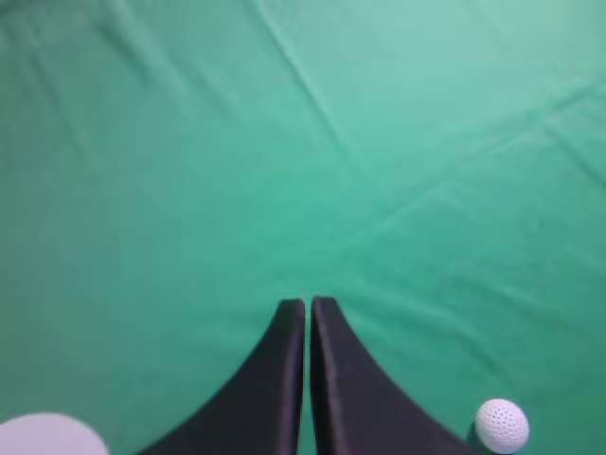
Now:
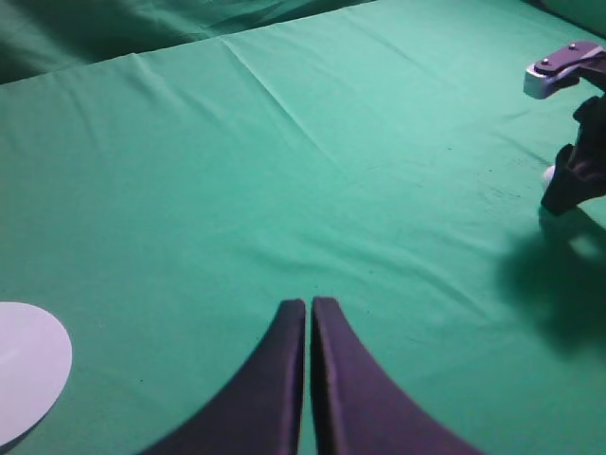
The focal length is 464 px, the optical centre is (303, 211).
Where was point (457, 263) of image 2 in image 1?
[496, 326]
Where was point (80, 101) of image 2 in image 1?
[49, 76]
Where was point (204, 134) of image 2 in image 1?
[214, 135]
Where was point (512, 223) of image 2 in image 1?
[555, 270]
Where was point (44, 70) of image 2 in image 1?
out of view
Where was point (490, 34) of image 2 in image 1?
out of view
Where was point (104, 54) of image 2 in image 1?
out of view
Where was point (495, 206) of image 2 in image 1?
[540, 246]
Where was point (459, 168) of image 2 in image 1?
[506, 190]
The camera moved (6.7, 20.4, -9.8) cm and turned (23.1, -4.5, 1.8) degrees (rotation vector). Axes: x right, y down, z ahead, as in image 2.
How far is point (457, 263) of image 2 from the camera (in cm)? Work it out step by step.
Same point in image 1: (496, 326)
Lens distortion: small
Corrected for the turn = (496, 326) rotated by (-23.1, 4.5, -1.8) degrees = (597, 563)
Disparity in y = 563 - 263 = 300 px
Pixels from centre = 563 - 211 = 352 px
Depth = (focal length * move down - pixels from centre * move ahead) / disparity = (464 * 20.4 - 352 * (-9.8)) / 300 = (9465.6 - (-3449.6)) / 300 = 12915.2 / 300 = 43.1 cm
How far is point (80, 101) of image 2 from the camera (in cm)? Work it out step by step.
Same point in image 1: (49, 76)
Lens distortion: small
Corrected for the turn = (49, 76) rotated by (-23.1, 4.5, -1.8) degrees = (100, 275)
Disparity in y = 275 - 101 = 174 px
Pixels from centre = 275 - 211 = 64 px
Depth = (focal length * move down - pixels from centre * move ahead) / disparity = (464 * 20.4 - 64 * (-9.8)) / 174 = (9465.6 - (-627.2)) / 174 = 10092.8 / 174 = 58.0 cm
